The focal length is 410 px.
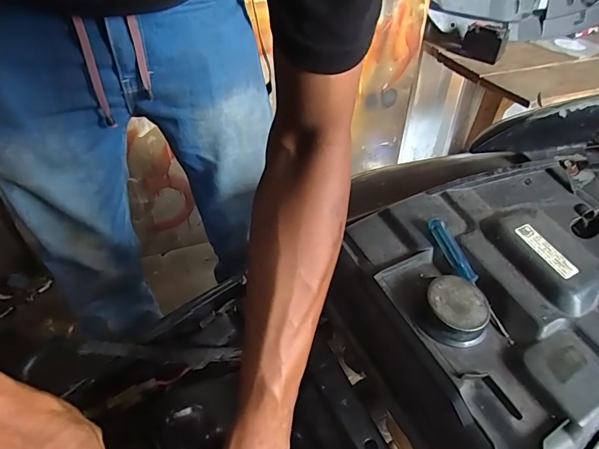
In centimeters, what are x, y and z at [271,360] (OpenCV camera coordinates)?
(-2.1, 10.3, 30.8)

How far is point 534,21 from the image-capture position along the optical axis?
4.543ft

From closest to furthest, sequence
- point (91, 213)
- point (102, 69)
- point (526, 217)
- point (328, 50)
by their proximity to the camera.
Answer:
point (328, 50) → point (526, 217) → point (102, 69) → point (91, 213)

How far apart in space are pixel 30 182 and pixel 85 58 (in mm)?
172

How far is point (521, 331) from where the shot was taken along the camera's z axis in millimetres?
347

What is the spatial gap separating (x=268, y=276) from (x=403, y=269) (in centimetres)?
14.0

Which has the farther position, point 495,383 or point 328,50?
point 495,383

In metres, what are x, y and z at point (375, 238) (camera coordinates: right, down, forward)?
(0.078, 0.015, 0.414)

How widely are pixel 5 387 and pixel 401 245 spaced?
347 millimetres

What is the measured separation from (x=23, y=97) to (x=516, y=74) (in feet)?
4.126

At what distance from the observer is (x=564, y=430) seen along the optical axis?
30.0 centimetres

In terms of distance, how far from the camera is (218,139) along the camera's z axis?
0.589 m

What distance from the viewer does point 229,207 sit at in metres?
0.664

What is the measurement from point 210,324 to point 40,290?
1.051 m

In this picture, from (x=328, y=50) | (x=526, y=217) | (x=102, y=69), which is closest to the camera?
(x=328, y=50)

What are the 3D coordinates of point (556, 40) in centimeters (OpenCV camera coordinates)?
(89.4, -63.7, 139.6)

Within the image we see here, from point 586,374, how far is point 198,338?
36.3 cm

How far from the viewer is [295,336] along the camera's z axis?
31.7 cm

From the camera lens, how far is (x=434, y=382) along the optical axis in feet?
1.054

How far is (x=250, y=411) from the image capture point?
0.303m

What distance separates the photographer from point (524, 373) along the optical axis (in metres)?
0.326

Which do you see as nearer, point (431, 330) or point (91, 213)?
point (431, 330)
